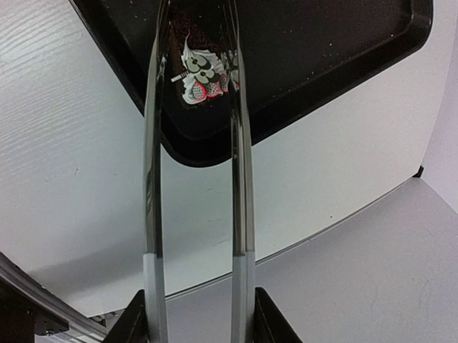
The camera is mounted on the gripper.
If the black tray seen at x=335, y=21 were picked up and set down at the small cake seen at x=202, y=77, which way would it have moved across the image: left or right?

Left

If the small cake seen at x=202, y=77 were slid to the black tray seen at x=335, y=21, which way would it move in the image, down or up?

Up

